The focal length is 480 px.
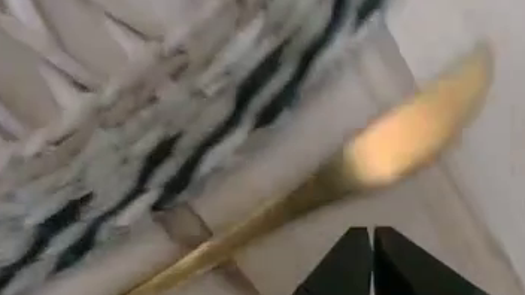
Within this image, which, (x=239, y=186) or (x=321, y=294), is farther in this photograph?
(x=239, y=186)

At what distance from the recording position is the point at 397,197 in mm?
112

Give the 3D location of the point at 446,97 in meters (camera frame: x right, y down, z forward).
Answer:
(0.044, -0.012, 0.111)

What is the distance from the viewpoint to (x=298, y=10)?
0.10m

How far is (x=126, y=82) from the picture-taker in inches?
4.16

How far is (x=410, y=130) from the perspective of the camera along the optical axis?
4.38 inches

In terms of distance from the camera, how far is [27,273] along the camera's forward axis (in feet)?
0.35

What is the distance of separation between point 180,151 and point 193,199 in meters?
0.01

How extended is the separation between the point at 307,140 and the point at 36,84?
0.190ft

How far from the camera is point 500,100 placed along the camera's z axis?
11.2cm

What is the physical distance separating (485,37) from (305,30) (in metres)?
0.04

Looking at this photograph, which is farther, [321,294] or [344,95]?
[344,95]

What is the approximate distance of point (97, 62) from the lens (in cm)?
10.5

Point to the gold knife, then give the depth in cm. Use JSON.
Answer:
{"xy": [292, 199], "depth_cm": 11.1}

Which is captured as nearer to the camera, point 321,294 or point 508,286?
point 321,294

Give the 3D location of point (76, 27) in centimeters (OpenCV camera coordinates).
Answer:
(-3.8, -2.5, 10.5)

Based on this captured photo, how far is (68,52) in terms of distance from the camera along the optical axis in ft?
0.35
